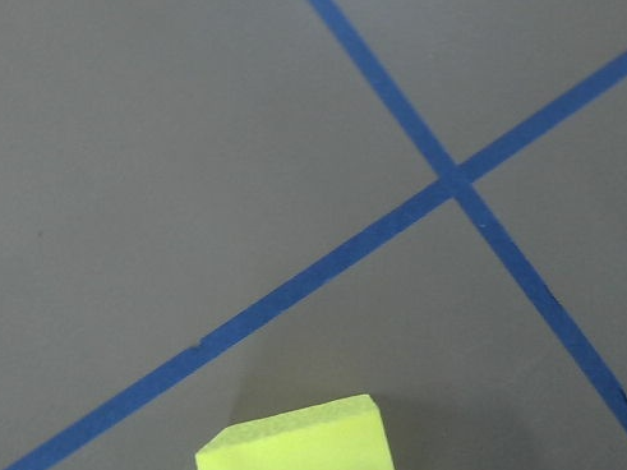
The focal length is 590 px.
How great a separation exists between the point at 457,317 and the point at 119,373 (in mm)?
145

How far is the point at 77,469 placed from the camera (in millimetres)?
247

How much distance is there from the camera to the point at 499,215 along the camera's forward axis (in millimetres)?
260

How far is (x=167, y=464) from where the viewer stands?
246mm

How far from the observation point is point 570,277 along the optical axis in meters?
0.255

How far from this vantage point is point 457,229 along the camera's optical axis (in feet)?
0.849

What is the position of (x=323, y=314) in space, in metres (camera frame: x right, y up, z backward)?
(0.004, -0.034, -0.254)

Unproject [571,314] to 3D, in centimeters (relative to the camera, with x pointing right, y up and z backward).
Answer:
(11.1, -3.4, -25.2)

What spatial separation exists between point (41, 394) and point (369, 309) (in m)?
0.142

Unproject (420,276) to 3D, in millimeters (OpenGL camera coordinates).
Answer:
(47, -18, -256)

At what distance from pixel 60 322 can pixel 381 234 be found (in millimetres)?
142

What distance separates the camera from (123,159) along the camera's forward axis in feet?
0.876

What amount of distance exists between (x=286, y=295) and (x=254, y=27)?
0.412ft

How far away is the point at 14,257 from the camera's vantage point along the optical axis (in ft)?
0.856

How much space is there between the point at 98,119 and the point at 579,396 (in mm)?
242

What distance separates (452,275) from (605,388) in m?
0.079

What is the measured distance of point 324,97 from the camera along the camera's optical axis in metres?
0.270

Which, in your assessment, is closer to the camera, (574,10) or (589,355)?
(589,355)

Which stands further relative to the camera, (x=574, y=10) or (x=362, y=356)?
(x=574, y=10)

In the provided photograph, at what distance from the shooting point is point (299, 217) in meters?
0.261
